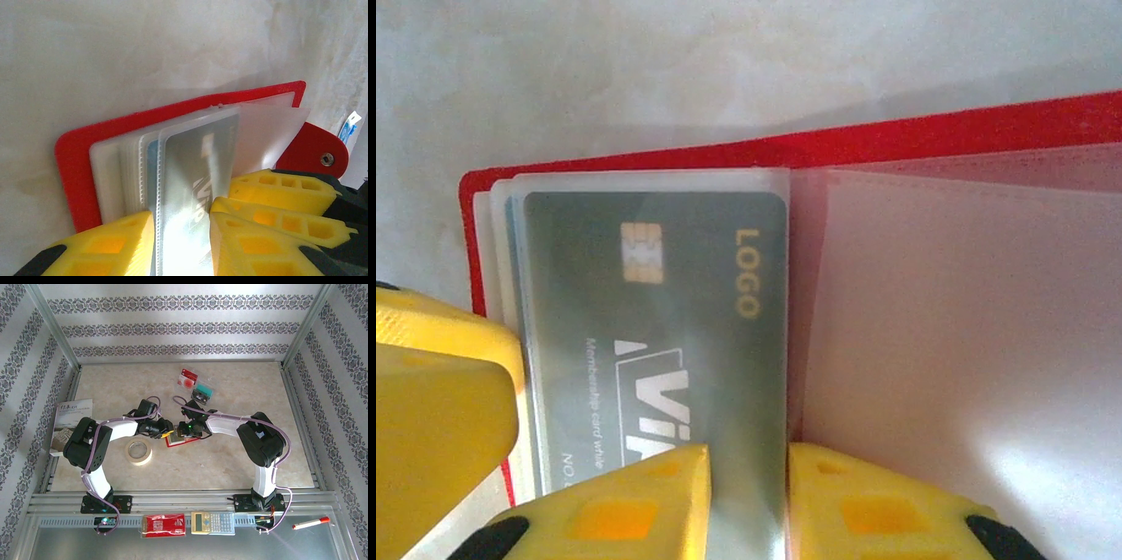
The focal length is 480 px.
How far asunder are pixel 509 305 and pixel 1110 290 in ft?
0.362

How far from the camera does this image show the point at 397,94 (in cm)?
12.9

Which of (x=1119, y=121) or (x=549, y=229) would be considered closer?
(x=1119, y=121)

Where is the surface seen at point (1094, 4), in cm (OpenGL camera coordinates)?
(4.7, 3.8, -6.6)

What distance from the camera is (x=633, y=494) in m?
0.070

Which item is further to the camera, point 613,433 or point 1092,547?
point 613,433

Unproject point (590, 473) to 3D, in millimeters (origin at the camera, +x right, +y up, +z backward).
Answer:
(-34, -41, -101)

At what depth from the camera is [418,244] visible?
5.35 inches

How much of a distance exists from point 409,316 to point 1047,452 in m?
0.119

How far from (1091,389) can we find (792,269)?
0.050m

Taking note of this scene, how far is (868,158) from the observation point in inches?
3.13

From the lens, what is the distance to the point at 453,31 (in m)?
0.117

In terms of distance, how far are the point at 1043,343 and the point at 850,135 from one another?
0.148 feet

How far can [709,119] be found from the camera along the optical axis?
92 millimetres

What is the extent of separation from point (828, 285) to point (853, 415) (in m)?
0.025

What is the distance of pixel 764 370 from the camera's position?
8.5cm

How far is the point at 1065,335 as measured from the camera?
7.4cm

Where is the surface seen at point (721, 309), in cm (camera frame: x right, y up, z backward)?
(-0.5, -0.5, -8.5)

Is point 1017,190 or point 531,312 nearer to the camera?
point 1017,190

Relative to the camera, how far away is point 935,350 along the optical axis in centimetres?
8.2

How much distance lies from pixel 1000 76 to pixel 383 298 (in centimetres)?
12.2
